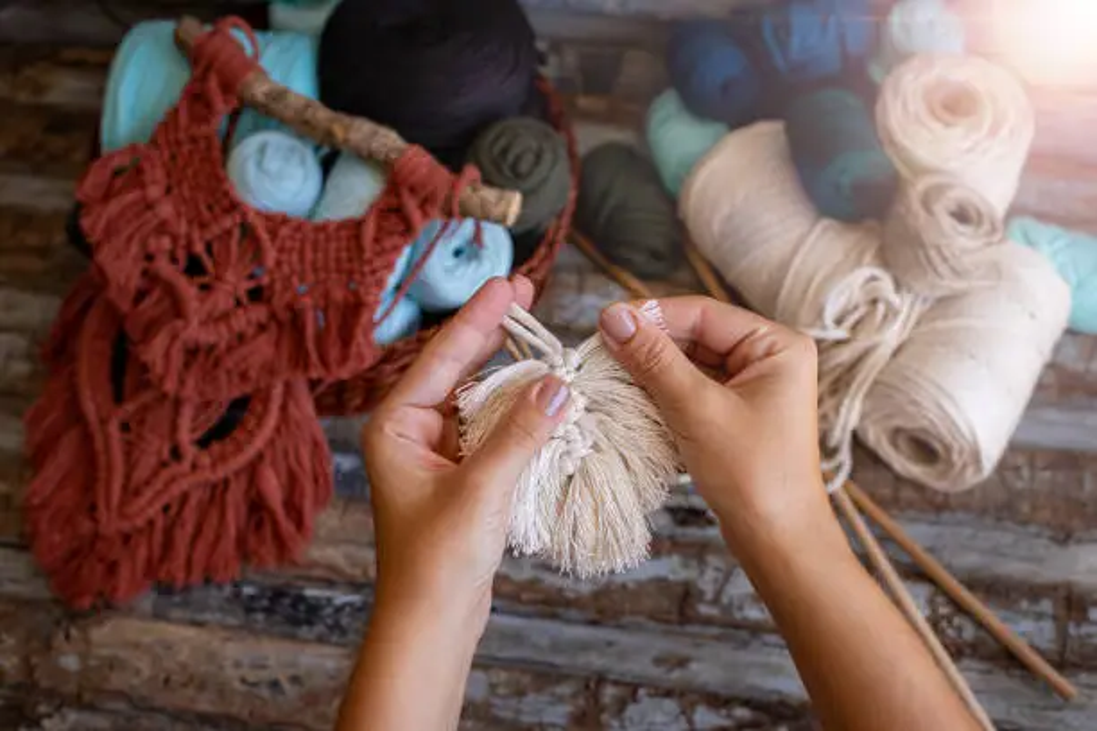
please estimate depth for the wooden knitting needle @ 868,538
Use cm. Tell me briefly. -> Its depth is about 98.3 centimetres.
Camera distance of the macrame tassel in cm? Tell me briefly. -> Roughly 73.4 centimetres from the viewpoint.
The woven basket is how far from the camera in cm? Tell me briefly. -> It's 95.7 centimetres away.
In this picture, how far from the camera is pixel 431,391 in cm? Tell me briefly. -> 74.9 centimetres, roughly.
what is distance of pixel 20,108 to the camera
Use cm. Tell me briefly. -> About 112.3 centimetres.
